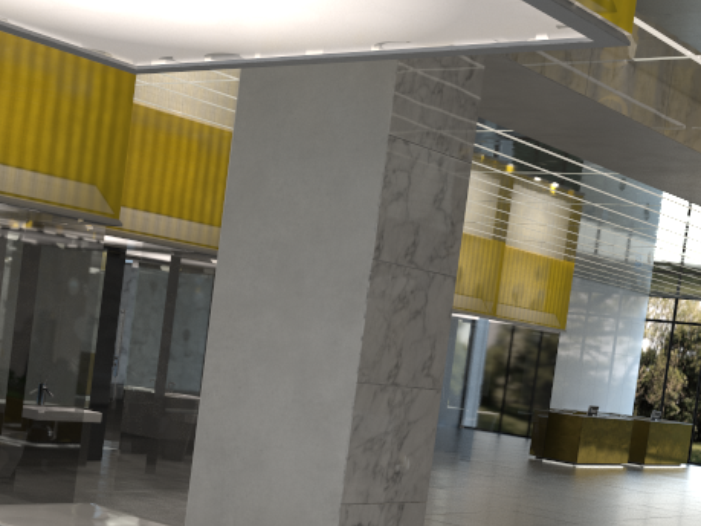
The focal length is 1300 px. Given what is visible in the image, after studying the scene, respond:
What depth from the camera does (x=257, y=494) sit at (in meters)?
11.1

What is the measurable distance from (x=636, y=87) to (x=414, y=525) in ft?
18.4

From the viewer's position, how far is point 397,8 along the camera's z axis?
239 inches

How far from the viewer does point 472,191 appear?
26151 millimetres

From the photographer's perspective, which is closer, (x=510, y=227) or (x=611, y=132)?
(x=611, y=132)

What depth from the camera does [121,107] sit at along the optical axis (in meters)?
17.0

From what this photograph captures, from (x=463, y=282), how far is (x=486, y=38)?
2796 centimetres

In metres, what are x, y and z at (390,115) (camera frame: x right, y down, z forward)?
(0.29, -1.17, 10.86)

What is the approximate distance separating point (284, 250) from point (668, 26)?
169 inches

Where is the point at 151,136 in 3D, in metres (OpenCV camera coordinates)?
(-3.00, -1.91, 19.79)

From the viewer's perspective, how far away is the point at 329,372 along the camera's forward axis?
10867 millimetres

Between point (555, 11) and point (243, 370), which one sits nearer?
point (555, 11)

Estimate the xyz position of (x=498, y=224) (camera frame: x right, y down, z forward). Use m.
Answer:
(3.31, -0.84, 31.47)

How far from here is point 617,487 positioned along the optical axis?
112 feet

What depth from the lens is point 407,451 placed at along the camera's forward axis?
11429 mm

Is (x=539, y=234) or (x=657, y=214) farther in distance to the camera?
(x=539, y=234)

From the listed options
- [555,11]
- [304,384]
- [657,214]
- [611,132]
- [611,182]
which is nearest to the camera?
[555,11]

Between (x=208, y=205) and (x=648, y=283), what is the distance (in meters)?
26.7

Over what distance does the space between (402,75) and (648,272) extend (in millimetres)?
30983

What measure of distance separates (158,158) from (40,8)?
13.4m

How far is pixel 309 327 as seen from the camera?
36.2 feet

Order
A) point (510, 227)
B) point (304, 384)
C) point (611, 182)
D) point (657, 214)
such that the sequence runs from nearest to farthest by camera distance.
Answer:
point (304, 384) → point (611, 182) → point (657, 214) → point (510, 227)

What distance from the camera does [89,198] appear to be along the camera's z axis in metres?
16.6
